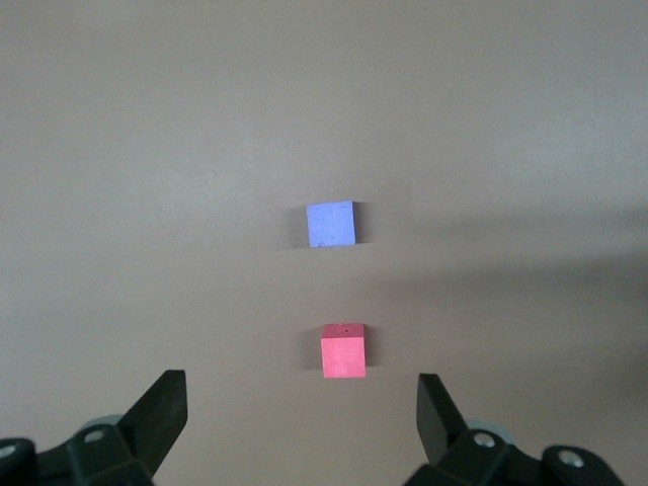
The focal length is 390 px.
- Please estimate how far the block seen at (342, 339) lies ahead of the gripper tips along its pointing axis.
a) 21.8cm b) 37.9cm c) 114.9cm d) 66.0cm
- b)
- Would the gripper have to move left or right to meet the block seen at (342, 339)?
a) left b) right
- b)
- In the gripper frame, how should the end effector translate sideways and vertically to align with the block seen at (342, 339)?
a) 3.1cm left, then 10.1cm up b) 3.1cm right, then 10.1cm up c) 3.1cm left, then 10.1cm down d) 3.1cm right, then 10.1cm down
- d)
